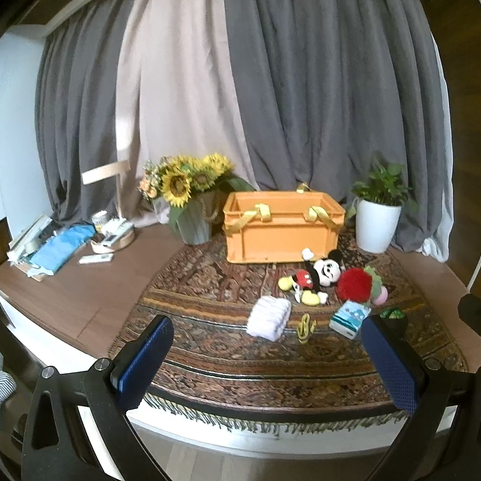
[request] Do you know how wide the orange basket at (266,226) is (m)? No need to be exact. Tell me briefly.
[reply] The width of the orange basket at (266,226) is 0.29 m.
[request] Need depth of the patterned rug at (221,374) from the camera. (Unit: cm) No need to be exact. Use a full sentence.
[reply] The distance between the lens and the patterned rug at (221,374) is 30 cm.
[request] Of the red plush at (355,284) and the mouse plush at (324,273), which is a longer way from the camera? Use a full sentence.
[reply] Of the red plush at (355,284) and the mouse plush at (324,273), the more remote from the camera is the mouse plush.
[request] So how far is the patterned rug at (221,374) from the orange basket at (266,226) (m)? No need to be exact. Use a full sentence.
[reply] Between the patterned rug at (221,374) and the orange basket at (266,226), the distance is 0.35 m.
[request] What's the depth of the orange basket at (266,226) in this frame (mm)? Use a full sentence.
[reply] Measured from the camera, the orange basket at (266,226) is 536 mm away.
